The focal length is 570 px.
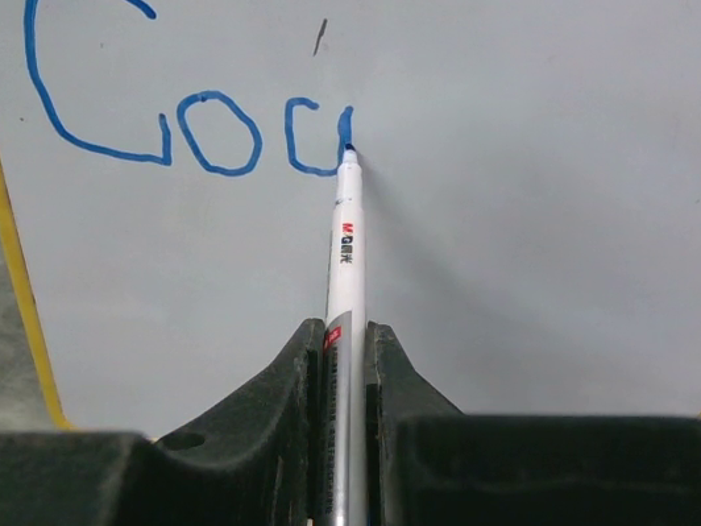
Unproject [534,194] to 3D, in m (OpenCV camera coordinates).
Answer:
(0.069, -0.026, 0.211)

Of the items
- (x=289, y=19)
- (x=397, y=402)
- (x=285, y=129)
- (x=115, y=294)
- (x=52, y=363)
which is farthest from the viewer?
(x=52, y=363)

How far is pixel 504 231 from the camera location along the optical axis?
222 millimetres

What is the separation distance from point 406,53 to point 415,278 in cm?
9.3

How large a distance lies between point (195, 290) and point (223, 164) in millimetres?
61

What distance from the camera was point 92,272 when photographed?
0.741 feet

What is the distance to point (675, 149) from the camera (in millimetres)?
202

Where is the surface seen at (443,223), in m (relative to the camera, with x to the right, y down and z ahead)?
(0.036, -0.015, 0.219)

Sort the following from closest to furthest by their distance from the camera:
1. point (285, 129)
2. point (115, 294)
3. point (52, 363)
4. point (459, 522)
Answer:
point (459, 522)
point (285, 129)
point (115, 294)
point (52, 363)

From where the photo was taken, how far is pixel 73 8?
0.165 metres

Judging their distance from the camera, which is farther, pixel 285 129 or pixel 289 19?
pixel 285 129

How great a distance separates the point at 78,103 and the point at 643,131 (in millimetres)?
189

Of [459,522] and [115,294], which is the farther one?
[115,294]

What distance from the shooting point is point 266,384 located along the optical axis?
104mm

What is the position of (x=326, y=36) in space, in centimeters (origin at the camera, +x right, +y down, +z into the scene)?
(-0.7, -6.8, 17.2)

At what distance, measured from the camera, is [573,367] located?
27.8 cm

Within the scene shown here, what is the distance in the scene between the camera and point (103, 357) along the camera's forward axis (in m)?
0.258

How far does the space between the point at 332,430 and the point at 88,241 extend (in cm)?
14.7

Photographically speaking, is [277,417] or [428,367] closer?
[277,417]

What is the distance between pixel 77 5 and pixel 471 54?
4.57 inches

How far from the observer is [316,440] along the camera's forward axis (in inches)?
4.42

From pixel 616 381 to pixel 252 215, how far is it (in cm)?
20.4

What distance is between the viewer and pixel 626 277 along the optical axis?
0.789ft
